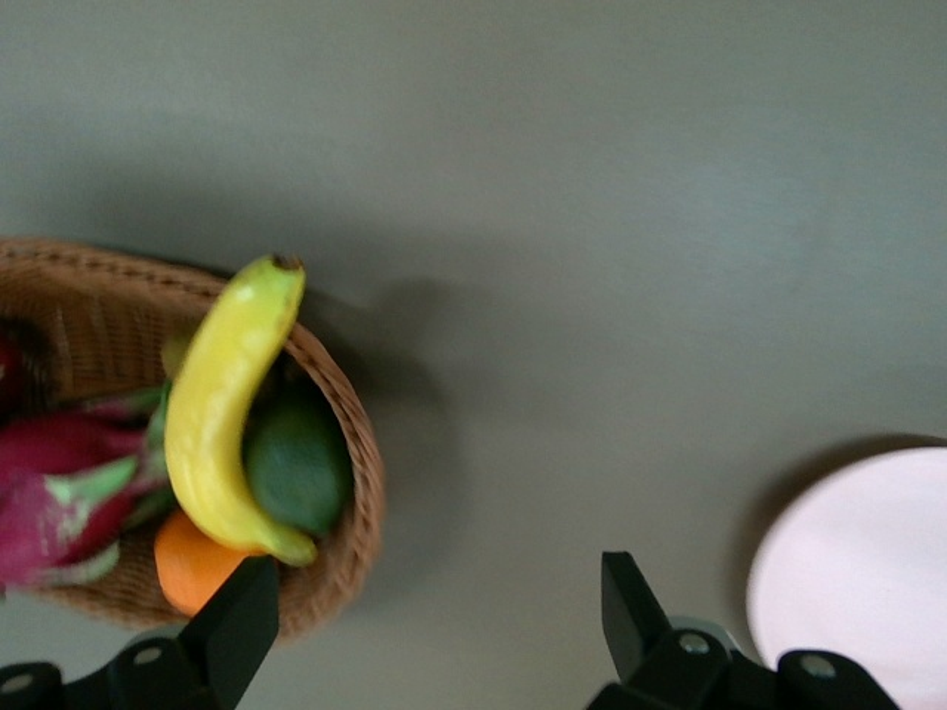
After exchanging the two side halves of this picture, would the right half contain the banana at (238, 340)?
yes
Were the photo printed and hung upside down on a wall, which of the banana at (238, 340) or the green avocado at (298, 462) would be seen nearer the floor?
the banana
A puck slides from the banana at (238, 340) horizontally toward the right border of the image. Will it go over the image's central vertical line?
yes
